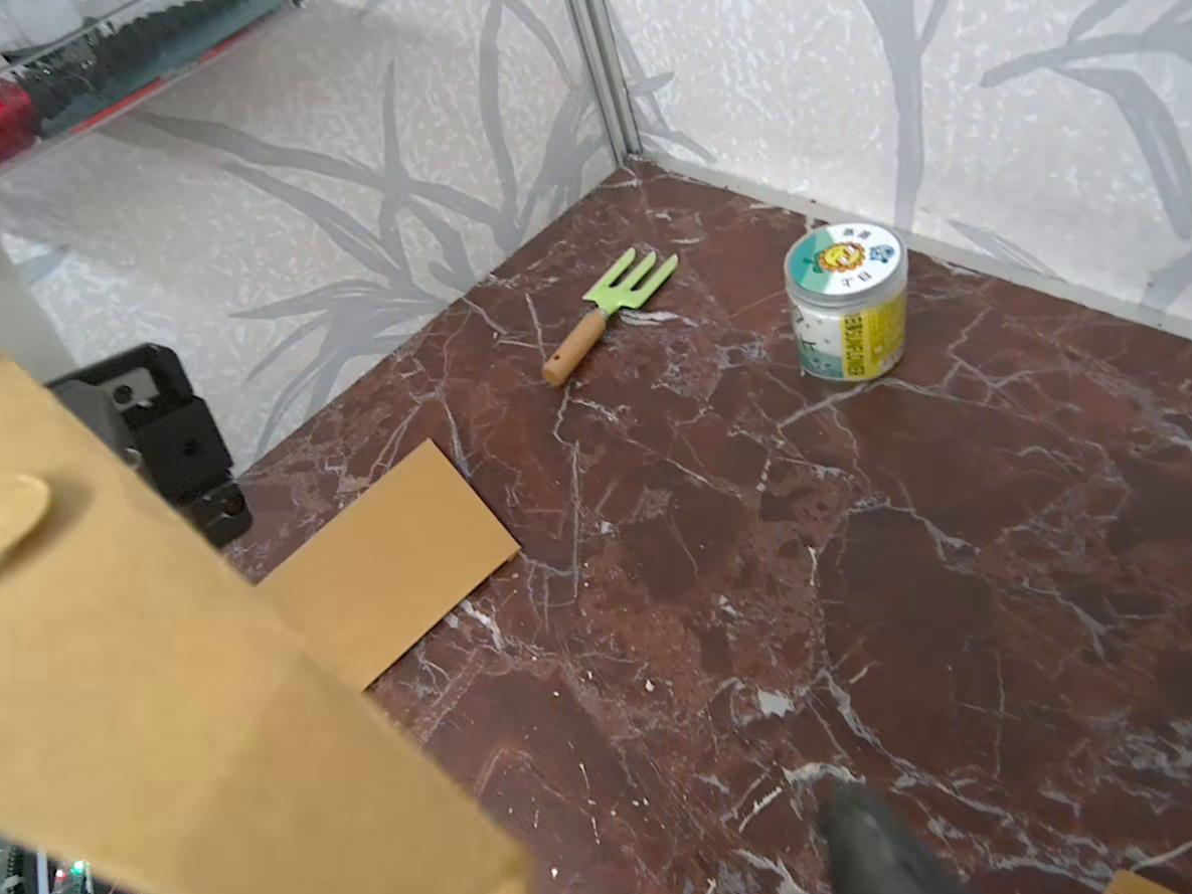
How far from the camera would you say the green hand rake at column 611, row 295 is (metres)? 0.691 m
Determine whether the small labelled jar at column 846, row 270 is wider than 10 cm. no
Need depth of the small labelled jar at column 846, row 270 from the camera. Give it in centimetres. 49.2 cm
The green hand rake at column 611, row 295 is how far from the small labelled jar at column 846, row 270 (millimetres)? 255 mm
